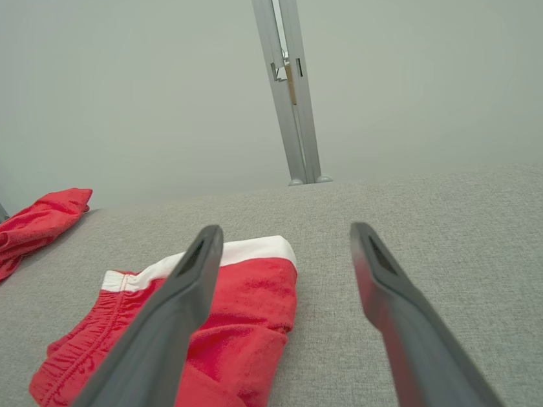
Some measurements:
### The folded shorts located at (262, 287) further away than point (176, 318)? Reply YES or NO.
YES

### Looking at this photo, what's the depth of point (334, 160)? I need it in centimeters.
72.6cm

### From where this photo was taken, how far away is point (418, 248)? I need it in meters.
0.276m

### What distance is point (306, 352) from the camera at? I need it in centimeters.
21.4cm

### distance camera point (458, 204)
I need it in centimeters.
32.3cm

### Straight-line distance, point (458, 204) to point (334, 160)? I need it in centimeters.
41.7cm

